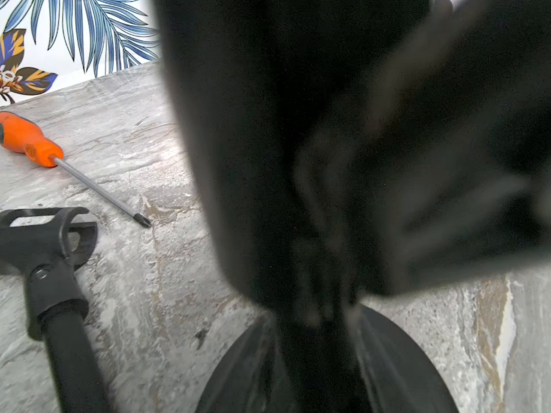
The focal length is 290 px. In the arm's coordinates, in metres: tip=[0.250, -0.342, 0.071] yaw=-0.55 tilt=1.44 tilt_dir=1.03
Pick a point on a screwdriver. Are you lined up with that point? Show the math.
Screwdriver: pixel (16, 133)
Spot straight below the gripper: (315, 407)
Gap right in the picture ~ -0.288 m
Gap up in the picture ~ 0.196 m
Picture right, in the arm's axes = (cos(yaw), sin(yaw)) = (cos(-0.55), sin(-0.55)) = (0.853, -0.523)
Picture up, in the arm's axes = (-sin(yaw), cos(yaw)) = (0.523, 0.853)
Move = gap right * picture right + gap up * picture up = -0.288 * (0.853, -0.523) + 0.196 * (0.523, 0.853) = (-0.143, 0.318) m
Target = tip + move = (0.250, -0.342) + (-0.143, 0.318) = (0.107, -0.024) m
Length of the move = sqrt((-0.143)**2 + 0.318**2) = 0.349 m
Lined up (within 0.02 m)? 0.349 >= 0.02, so no
